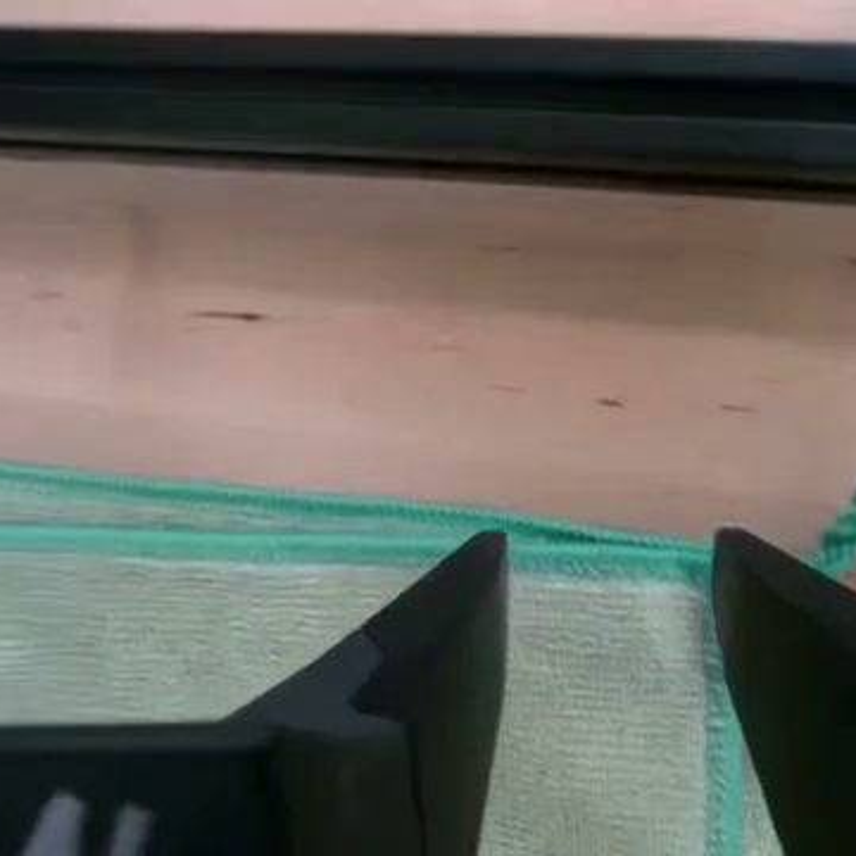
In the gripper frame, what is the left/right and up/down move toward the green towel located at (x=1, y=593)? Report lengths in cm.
13.6 cm to the left / 4.1 cm down
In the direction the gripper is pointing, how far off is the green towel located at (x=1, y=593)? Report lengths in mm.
57 mm
